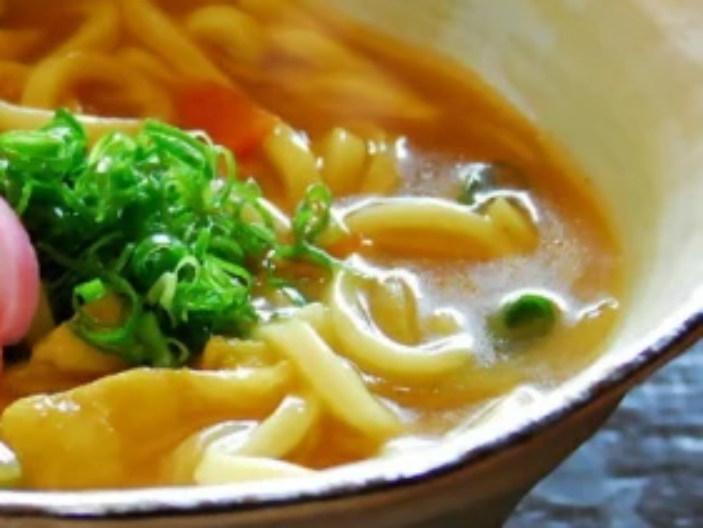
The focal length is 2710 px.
**What's the 3D distance the yellow fried tofu piece seen at (131, 421) to the green onion garnish seen at (146, 233)? Answer in m. Leave out the unit.**
0.040

